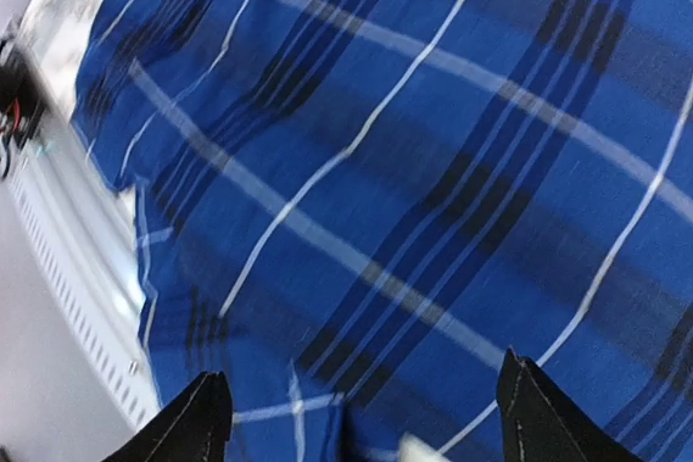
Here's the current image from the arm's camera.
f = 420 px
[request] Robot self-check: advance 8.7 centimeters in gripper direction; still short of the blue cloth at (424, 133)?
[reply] yes
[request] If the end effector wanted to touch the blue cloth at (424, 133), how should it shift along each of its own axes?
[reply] 3.3 centimeters to the right / 2.4 centimeters up / 11.9 centimeters forward
